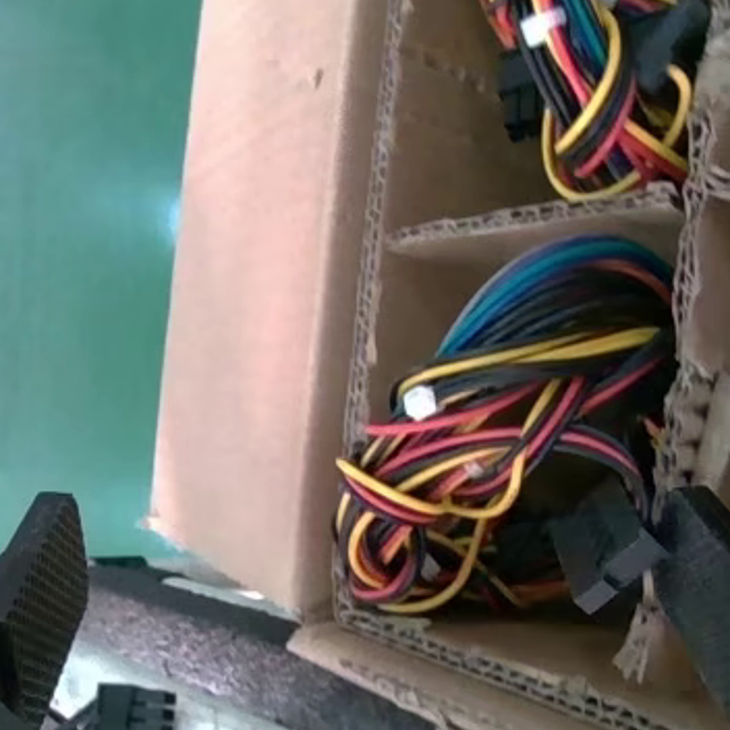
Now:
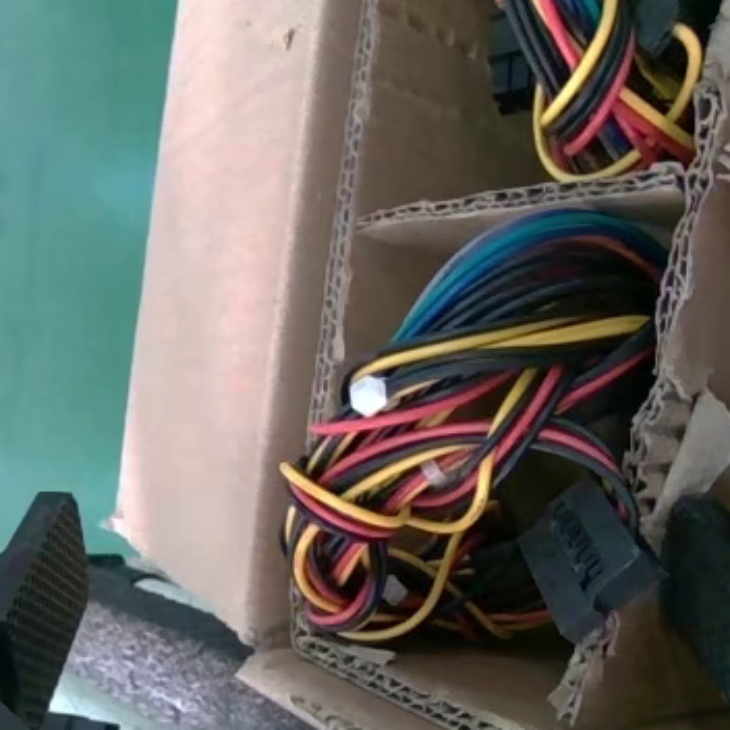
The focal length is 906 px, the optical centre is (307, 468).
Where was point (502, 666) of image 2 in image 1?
[522, 630]
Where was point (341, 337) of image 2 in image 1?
[373, 342]
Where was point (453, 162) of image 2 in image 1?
[467, 183]
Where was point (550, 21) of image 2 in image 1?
[564, 66]
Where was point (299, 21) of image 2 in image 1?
[327, 63]
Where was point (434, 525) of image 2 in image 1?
[471, 512]
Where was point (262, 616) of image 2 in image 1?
[306, 594]
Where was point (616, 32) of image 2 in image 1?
[620, 73]
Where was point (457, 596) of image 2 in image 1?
[483, 572]
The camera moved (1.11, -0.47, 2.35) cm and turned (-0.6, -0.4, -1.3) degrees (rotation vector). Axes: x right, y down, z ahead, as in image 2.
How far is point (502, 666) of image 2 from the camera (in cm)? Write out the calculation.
Match in image 1: (522, 630)
Lens distortion: small
With the camera's turn undone = (522, 630) rotated by (0.6, 0.4, 1.3) degrees = (525, 625)
Shift in y = 625 − 666 = -41 px
Pixels from centre = 625 − 468 = 157 px
Depth = (focal length × move down − pixels from centre × move ahead) / shift = (906 × (-0.47) − 157 × 2.35) / (-41) = (-425.82 − 368.95) / (-41) = -794.77 / (-41) = 19.4 cm
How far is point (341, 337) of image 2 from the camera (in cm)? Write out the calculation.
Match in image 1: (373, 342)
Lens distortion: small
With the camera's turn undone = (373, 342) rotated by (0.6, 0.4, 1.3) degrees = (382, 334)
Shift in x = 382 − 341 = 41 px
Pixels from centre = 382 − 307 = 75 px
Depth = (focal length × move right − pixels from centre × move ahead) / shift = (906 × 1.11 − 75 × 2.35) / 41 = (1005.66 − 176.25) / 41 = 829.41 / 41 = 20.2 cm
